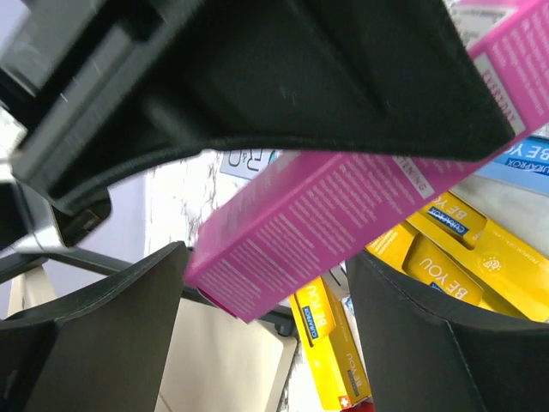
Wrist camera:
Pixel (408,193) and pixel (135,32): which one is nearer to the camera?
pixel (135,32)
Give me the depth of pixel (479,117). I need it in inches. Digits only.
3.3
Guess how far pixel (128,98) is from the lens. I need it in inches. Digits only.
2.9
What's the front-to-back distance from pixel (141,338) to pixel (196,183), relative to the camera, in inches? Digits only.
17.4
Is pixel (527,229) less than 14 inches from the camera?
yes
